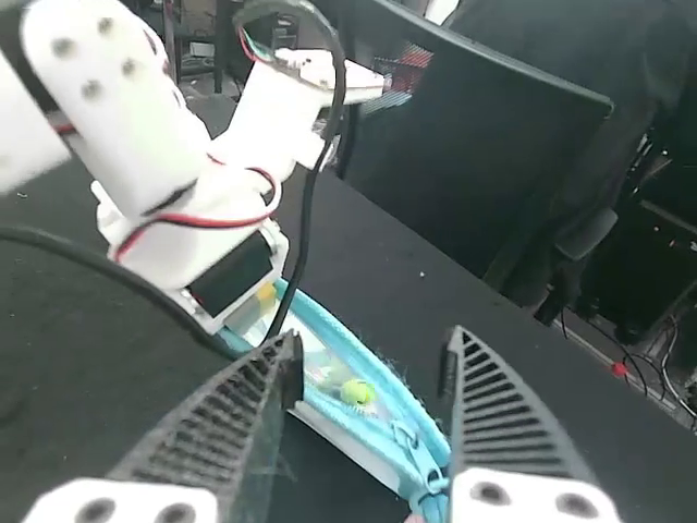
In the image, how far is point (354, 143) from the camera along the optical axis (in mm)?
793

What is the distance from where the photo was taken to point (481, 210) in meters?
0.72

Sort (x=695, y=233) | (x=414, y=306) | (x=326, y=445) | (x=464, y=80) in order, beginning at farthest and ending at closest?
(x=695, y=233), (x=464, y=80), (x=414, y=306), (x=326, y=445)

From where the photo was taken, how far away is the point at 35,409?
338 millimetres

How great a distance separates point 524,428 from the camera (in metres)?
0.09

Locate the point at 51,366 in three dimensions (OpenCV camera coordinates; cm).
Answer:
(-21.1, 8.1, 36.3)

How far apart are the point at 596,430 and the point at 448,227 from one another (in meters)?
0.39

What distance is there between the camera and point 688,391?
1.47m

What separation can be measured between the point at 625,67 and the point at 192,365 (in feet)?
2.04

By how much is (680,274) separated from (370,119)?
1.04 meters

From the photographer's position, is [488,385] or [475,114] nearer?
[488,385]

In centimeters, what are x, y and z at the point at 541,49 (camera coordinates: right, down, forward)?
(26.9, -27.6, 66.8)

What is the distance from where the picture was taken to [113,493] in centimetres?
7.4

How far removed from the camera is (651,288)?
4.494ft

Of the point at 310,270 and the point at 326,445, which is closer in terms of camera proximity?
the point at 326,445

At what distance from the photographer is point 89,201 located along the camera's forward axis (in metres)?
0.50

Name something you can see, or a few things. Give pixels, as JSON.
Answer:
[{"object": "pouch", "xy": [381, 418]}]

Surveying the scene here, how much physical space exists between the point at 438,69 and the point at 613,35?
221mm
